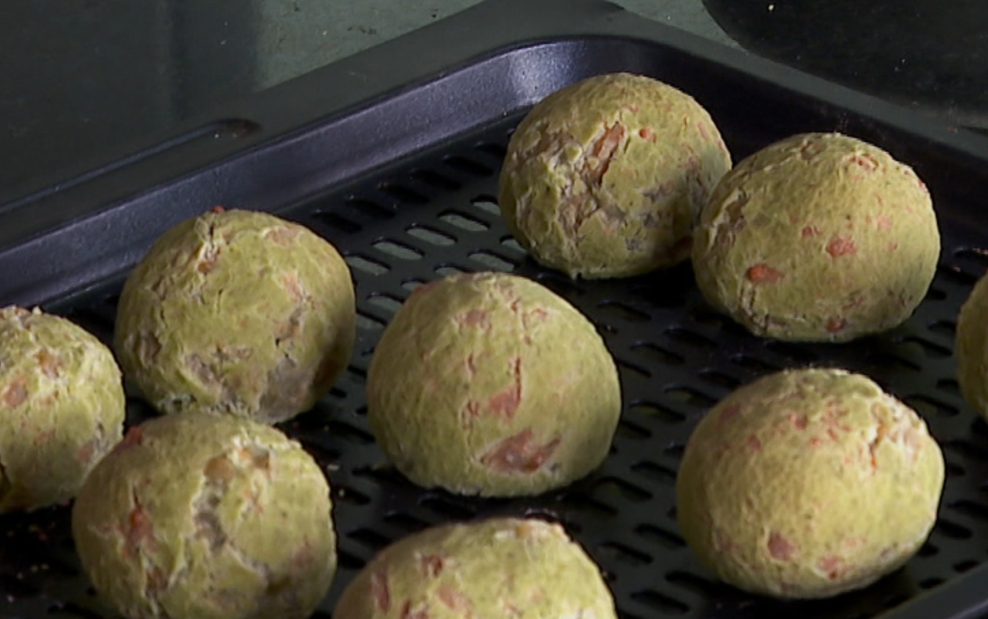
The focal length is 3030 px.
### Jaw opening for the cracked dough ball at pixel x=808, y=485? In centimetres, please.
The physical width of the cracked dough ball at pixel x=808, y=485 comes out to 5 centimetres.

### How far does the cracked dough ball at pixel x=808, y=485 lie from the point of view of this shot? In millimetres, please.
From where the picture was taken, the cracked dough ball at pixel x=808, y=485 is about 600 millimetres away.

